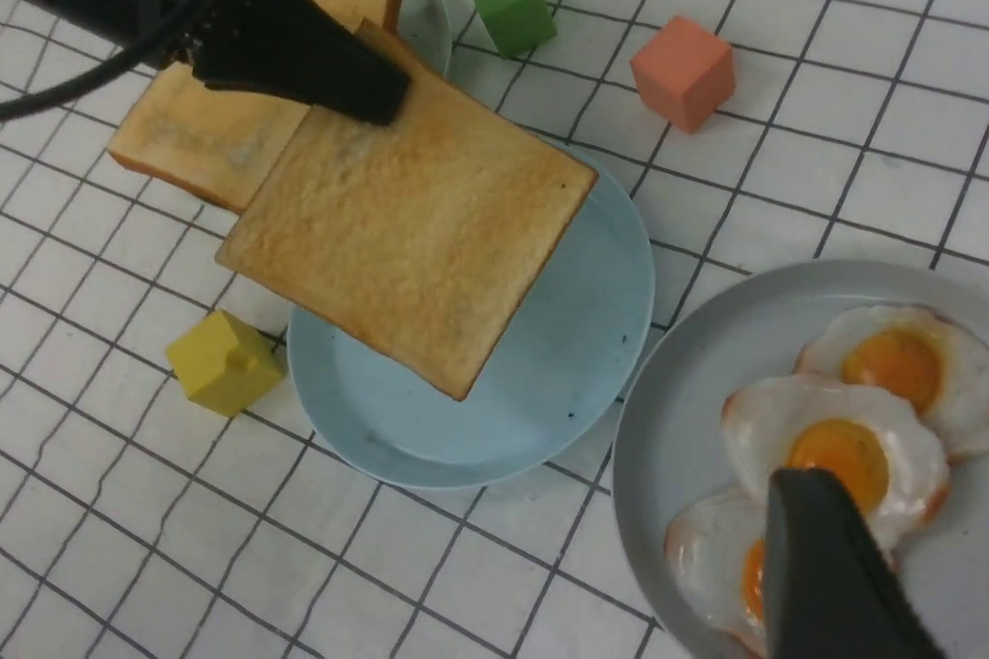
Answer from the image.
Query: Jaw opening for the yellow block seen at (222, 360)?
Result: I'd put it at 5.1 cm.
Query: What's the camera depth reading for the yellow block seen at (222, 360)?
Result: It's 44.2 cm away.
Query: Using depth, how far is the green cube seen at (511, 4) from the yellow block seen at (222, 360)?
Result: approx 23.9 cm
